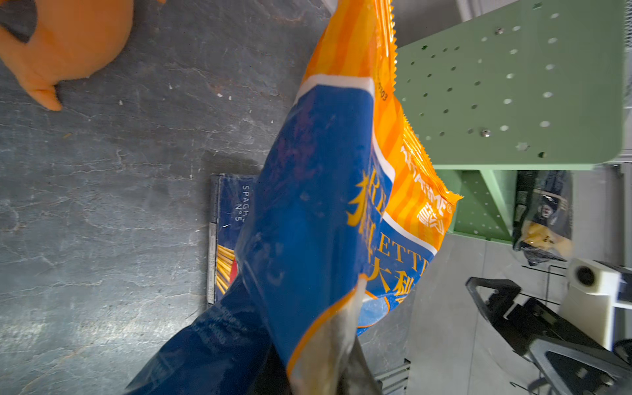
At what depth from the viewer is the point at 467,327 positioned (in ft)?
2.398

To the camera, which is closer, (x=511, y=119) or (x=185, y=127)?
(x=511, y=119)

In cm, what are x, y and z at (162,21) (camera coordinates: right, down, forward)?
(-18.1, -18.2, 26.0)

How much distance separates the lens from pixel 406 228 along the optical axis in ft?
0.516

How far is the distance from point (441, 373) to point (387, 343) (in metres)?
0.240

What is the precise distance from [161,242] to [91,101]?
156mm

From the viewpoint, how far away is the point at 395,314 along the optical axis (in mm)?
709

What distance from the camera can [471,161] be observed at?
9.63 inches

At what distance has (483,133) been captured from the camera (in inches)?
9.61

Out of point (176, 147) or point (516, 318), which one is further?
point (516, 318)

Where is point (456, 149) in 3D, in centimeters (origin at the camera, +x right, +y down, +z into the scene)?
(16.4, -4.1, 25.8)

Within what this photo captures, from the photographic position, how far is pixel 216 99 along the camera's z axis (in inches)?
12.02

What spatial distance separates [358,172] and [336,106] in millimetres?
21

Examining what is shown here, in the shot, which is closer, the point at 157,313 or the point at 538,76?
the point at 538,76

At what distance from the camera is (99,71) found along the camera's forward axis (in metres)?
0.226

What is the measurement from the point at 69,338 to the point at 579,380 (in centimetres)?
50.3

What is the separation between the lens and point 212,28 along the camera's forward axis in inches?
11.68

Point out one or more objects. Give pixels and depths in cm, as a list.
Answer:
- green shelf (512, 86): 23.7 cm
- desk (102, 171): 23.2 cm
